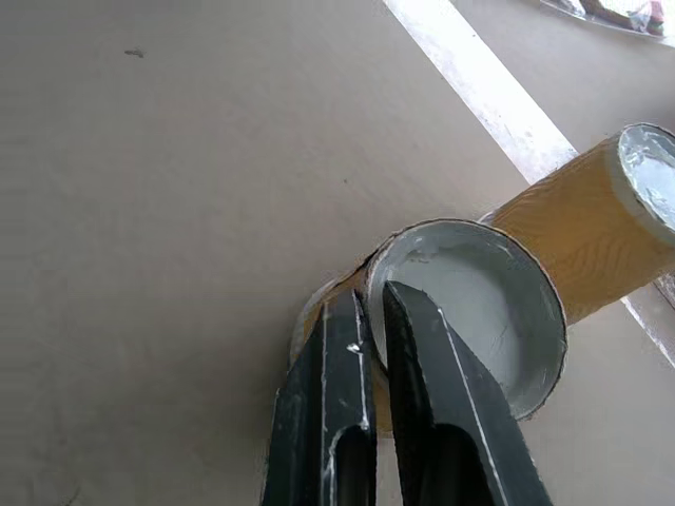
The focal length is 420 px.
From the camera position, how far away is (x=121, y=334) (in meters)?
0.152

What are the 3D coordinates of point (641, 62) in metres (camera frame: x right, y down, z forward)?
(0.254, -0.157, 0.335)

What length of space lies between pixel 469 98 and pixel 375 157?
0.289 feet

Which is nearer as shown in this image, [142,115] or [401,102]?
[142,115]

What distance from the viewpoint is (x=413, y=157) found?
0.230 metres

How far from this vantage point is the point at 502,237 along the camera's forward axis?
11.7cm

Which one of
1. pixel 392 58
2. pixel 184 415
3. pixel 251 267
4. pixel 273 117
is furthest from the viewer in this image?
pixel 392 58

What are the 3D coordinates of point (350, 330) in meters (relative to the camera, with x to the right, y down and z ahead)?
(0.003, 0.014, 0.074)

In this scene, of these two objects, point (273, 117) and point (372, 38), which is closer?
point (273, 117)

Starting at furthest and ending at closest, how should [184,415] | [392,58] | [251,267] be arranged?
[392,58]
[251,267]
[184,415]

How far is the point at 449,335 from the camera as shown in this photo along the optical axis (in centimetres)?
7.3

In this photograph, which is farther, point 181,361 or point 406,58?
point 406,58

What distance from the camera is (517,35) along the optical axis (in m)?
0.303

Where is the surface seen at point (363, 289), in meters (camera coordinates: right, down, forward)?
(0.008, 0.009, 0.104)

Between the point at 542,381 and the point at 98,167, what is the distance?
7.29 inches

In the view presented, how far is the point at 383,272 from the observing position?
0.109 meters

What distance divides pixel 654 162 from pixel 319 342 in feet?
0.479

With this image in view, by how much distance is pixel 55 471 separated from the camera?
130 millimetres

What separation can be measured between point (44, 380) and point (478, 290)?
0.144 metres

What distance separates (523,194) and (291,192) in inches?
4.16

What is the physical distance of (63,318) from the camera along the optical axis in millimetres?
149

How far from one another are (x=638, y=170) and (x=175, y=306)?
0.176m

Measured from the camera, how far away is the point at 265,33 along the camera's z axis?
24.0 centimetres
